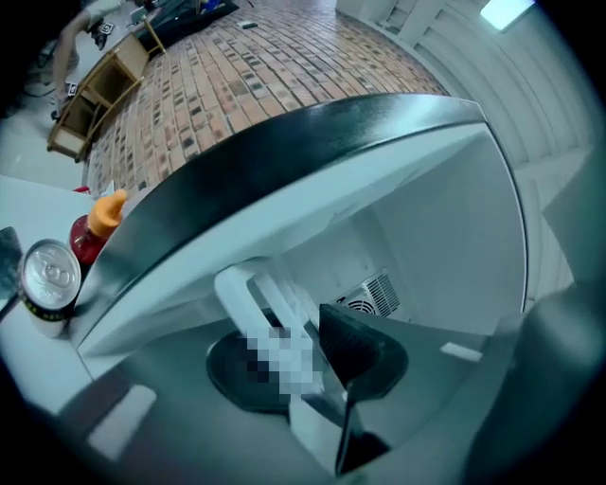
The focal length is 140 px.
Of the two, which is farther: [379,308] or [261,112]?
[261,112]

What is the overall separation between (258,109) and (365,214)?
1.570 ft

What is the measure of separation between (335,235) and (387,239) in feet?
0.344

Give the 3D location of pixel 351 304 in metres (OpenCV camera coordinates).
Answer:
(0.085, 0.118, 0.236)

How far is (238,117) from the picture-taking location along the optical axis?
357 mm

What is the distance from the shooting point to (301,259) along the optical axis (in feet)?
0.793

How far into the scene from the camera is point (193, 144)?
0.345 m

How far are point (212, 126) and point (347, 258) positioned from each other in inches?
22.31

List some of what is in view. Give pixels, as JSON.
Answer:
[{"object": "red sauce bottle", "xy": [96, 227]}, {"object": "soda can", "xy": [47, 279]}]

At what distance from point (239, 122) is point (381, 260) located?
0.556 meters

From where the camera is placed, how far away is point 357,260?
24.8cm

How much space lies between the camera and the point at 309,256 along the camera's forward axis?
243 mm

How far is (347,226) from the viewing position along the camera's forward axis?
250 millimetres

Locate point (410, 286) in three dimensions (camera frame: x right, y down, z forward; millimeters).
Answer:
(219, 98, 248)

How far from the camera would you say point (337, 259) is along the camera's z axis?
246 mm

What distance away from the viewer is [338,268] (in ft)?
0.802
